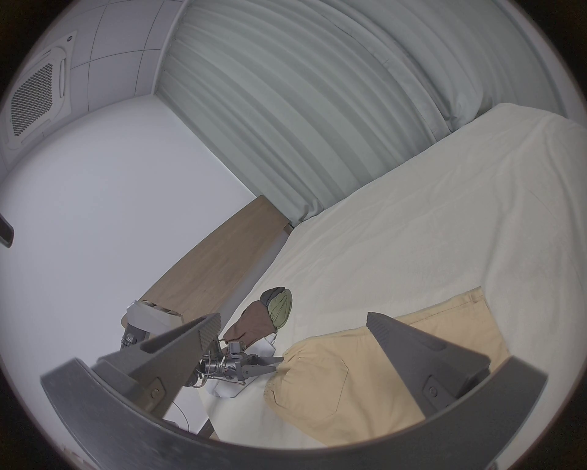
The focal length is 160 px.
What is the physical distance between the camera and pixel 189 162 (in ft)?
4.031

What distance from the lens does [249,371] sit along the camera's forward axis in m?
0.279

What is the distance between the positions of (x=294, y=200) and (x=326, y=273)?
95.4 centimetres

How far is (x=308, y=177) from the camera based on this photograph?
49.19 inches

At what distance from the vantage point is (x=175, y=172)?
111.4 centimetres

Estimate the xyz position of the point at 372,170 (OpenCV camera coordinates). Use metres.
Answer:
(0.551, -0.453, 0.986)

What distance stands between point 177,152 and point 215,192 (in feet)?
1.847

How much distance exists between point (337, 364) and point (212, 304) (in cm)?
88.8

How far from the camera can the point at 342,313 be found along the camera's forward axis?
37.5 centimetres

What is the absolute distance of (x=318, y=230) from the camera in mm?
1019

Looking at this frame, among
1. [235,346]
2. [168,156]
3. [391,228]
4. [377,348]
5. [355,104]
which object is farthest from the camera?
[168,156]

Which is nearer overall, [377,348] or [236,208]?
[377,348]

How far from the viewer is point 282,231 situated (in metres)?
1.505

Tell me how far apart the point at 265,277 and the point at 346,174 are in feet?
3.061

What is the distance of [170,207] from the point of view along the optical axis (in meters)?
1.005

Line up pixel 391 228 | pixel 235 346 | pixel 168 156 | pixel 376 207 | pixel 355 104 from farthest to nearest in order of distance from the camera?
1. pixel 168 156
2. pixel 355 104
3. pixel 376 207
4. pixel 391 228
5. pixel 235 346

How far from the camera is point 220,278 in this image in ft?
3.255

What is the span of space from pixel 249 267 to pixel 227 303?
30.4 centimetres

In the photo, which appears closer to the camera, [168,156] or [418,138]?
[418,138]

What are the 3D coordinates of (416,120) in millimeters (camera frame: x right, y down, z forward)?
(755, -703, 678)

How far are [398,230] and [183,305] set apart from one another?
112.9 centimetres

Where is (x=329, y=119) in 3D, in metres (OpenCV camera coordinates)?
(0.237, -0.764, 0.888)
